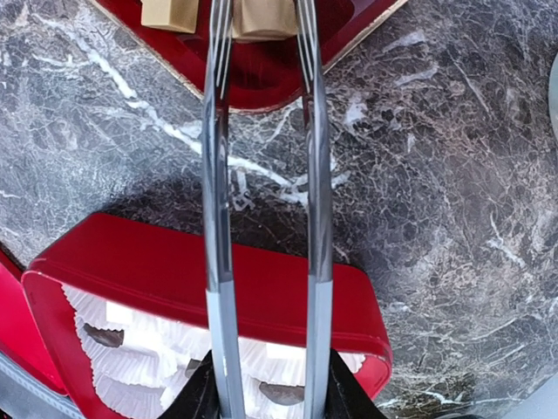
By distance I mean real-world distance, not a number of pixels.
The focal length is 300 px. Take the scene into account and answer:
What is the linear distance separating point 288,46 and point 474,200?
0.406 feet

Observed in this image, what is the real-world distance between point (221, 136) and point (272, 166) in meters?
0.077

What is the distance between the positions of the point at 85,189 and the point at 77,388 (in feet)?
0.493

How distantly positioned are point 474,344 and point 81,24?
0.336m

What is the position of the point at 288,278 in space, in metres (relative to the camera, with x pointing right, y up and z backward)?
(0.008, -0.032, -0.139)

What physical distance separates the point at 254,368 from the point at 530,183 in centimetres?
20.1

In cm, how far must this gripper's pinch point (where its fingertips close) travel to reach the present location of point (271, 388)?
11.1

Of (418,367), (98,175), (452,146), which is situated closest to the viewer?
(452,146)

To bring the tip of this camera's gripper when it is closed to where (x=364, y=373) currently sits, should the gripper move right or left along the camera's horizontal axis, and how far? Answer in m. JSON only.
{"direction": "right", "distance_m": 0.050}

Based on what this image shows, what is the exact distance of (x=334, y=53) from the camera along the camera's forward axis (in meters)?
0.099

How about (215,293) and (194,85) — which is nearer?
(215,293)

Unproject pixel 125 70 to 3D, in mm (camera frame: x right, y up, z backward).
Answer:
(-71, 68, -124)

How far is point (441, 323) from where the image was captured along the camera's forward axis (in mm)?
173

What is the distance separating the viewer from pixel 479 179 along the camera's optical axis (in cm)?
13.2

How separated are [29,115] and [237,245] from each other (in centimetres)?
15.2

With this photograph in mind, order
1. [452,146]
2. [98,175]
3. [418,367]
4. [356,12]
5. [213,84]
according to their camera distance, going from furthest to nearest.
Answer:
[418,367], [98,175], [452,146], [356,12], [213,84]

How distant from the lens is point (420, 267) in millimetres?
155

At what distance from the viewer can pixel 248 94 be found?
0.119 m

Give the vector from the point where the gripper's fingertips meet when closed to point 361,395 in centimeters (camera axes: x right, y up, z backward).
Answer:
(2.2, 0.6, 3.1)

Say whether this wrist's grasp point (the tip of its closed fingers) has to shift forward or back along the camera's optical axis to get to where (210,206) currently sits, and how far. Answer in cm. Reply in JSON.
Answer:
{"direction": "back", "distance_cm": 2.9}

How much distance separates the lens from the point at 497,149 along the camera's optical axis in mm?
124

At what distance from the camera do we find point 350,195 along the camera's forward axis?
142 mm

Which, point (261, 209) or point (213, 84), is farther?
point (261, 209)

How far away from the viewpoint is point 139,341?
19.4 centimetres

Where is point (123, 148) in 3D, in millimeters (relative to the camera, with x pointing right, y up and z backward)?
(-76, 32, -140)

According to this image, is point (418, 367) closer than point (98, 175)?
No

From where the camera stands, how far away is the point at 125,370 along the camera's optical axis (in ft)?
0.616
